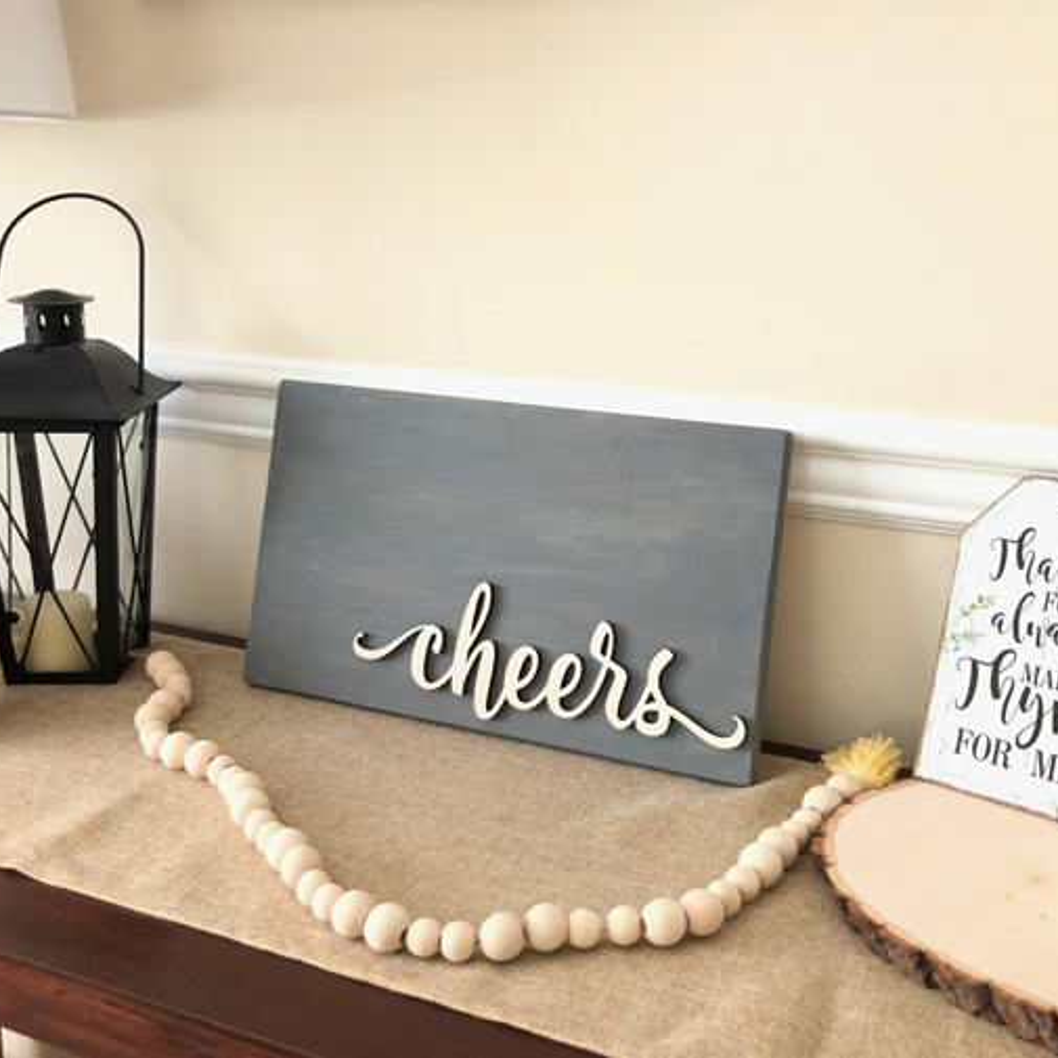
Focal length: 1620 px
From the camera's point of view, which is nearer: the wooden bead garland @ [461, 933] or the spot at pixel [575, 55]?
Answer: Pretty sure it's the wooden bead garland @ [461, 933].
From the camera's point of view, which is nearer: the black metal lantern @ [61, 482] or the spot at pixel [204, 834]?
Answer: Pretty sure it's the spot at pixel [204, 834].
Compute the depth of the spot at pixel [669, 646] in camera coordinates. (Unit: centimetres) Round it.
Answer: Maybe 91 cm.
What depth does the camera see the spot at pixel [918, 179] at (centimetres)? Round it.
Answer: About 88 cm.
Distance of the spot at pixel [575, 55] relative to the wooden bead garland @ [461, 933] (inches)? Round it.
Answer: Close to 19 in.
